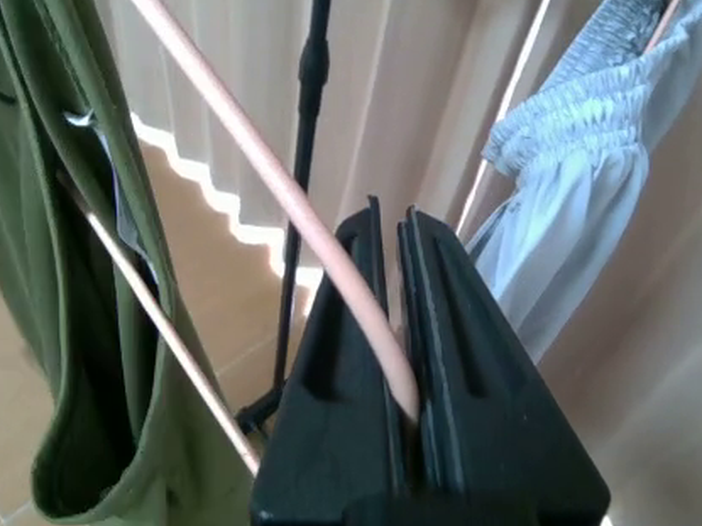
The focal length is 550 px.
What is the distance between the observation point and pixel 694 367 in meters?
0.707

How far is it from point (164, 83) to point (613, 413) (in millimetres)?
1075

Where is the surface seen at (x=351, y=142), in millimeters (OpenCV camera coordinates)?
(0, -187, 862)

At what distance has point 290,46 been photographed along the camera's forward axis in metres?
0.864

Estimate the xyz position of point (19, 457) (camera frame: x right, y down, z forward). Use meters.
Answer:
(-0.635, 0.373, 1.063)

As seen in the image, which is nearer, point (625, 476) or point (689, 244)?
point (689, 244)

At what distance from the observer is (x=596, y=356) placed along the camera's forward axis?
80.7 cm

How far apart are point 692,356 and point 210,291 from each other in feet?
3.103

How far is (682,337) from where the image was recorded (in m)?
0.693

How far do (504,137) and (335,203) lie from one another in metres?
0.680

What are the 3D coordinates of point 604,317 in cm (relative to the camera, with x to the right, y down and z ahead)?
(34.6, 7.4, 75.4)

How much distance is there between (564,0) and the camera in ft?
1.827

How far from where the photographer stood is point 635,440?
2.813 ft

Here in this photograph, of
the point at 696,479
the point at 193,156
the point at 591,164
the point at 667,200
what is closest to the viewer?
the point at 591,164

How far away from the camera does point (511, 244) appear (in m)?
0.313

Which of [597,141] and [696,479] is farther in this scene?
[696,479]

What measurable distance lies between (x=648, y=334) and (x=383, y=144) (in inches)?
17.82

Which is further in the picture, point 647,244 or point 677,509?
point 677,509

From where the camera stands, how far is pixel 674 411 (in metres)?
0.773

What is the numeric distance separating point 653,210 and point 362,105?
0.410 m

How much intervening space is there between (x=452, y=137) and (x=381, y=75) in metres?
0.143

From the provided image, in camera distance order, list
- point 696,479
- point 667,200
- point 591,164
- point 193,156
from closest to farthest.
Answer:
point 591,164 < point 667,200 < point 696,479 < point 193,156

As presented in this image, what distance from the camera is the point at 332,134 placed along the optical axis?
876mm
